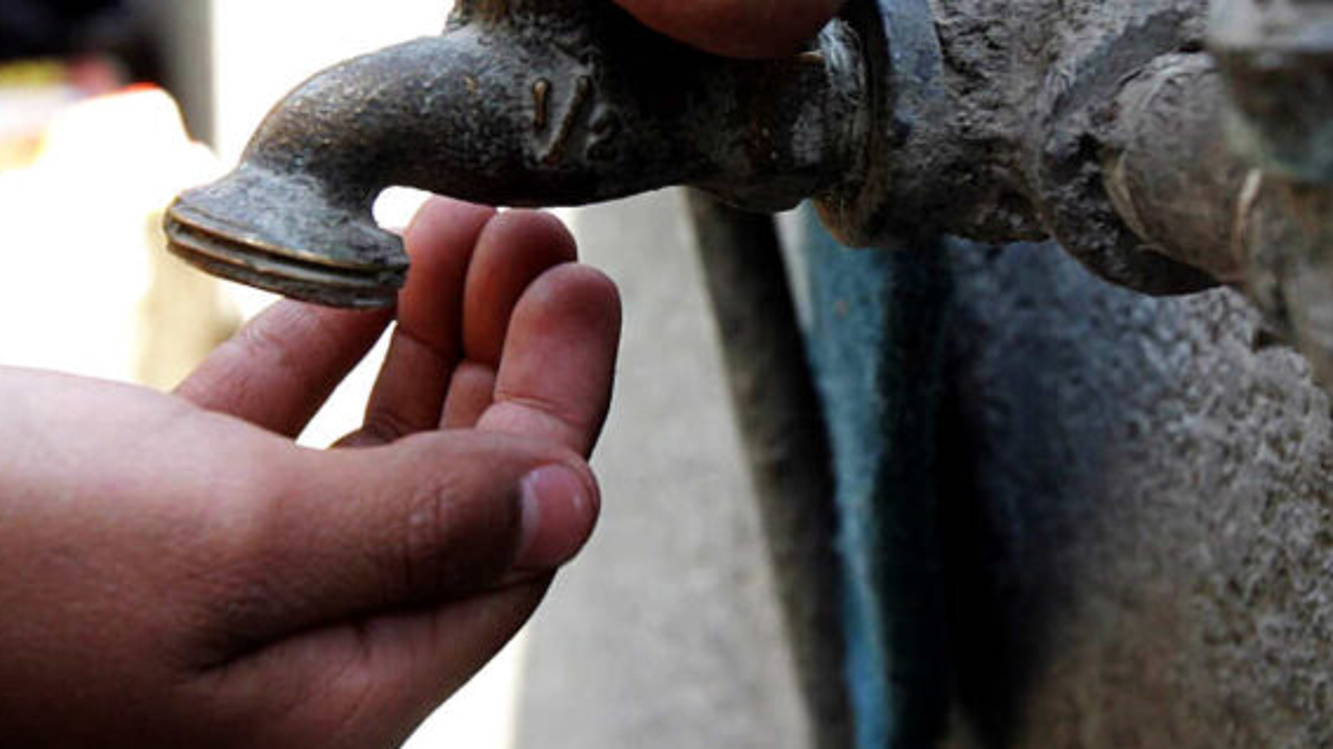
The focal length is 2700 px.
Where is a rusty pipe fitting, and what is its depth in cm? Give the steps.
Pixel: (514, 135)
Opposite edges: (166, 213), (856, 67)
Size in pixels = sqrt((856 - 166)^2 + (213 - 67)^2) = 705 px
True size: about 8.9 cm
Distance = focal length * true size / size in pixels = 2700 * 8.9 / 705 = 34.1 cm
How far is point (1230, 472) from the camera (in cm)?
40.1
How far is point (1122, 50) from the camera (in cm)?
34.4
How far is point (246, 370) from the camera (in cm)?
39.3
